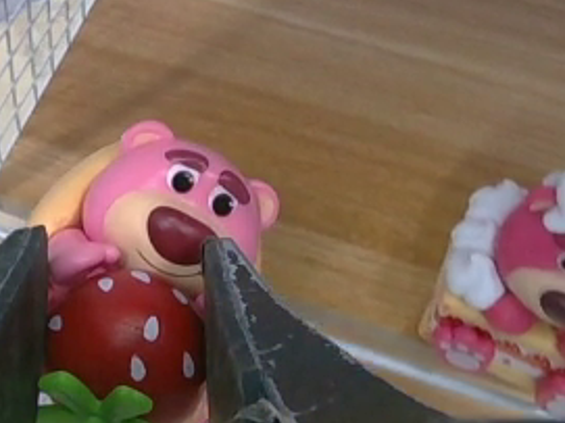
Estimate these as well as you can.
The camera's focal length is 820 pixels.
Where along the depth axis is the red strawberry near (x=136, y=309), counting from the camera? A rough figure will do. Answer in a sentence.
The distance between the lens and the red strawberry near (x=136, y=309) is 5 inches.

What's the range from the camera to the spot at (x=290, y=82)? A rough figure will do. Answer in a sentence.
The spot at (x=290, y=82) lies at roughly 10 inches from the camera.

The spot at (x=238, y=390) is how far from the camera? A rough figure will do. Answer in a sentence.
The estimated depth of the spot at (x=238, y=390) from the camera is 3 inches.

Would the spot at (x=403, y=326) be farther from the viewpoint than the spot at (x=317, y=55)? (Y/N)
N

